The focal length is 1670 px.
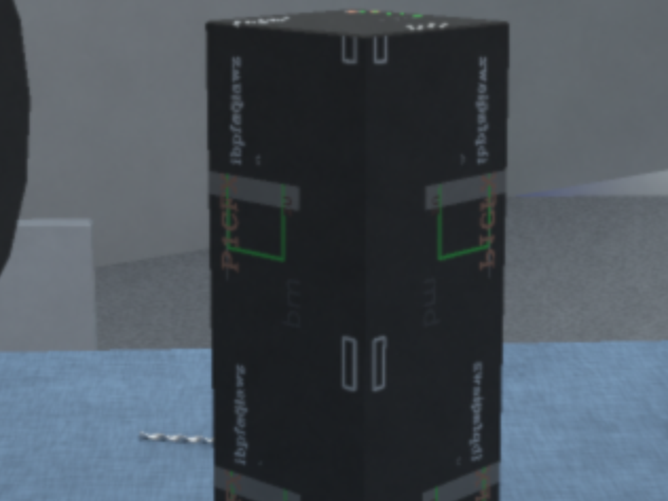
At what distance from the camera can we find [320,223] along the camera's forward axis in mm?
518

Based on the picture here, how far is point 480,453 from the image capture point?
0.565m

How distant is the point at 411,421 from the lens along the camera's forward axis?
1.755ft

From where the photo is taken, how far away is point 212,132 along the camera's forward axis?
54.5 centimetres

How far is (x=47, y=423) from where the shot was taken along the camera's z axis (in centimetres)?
78.4

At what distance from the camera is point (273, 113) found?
52.4cm

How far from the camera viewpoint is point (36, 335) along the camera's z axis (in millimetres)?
2646
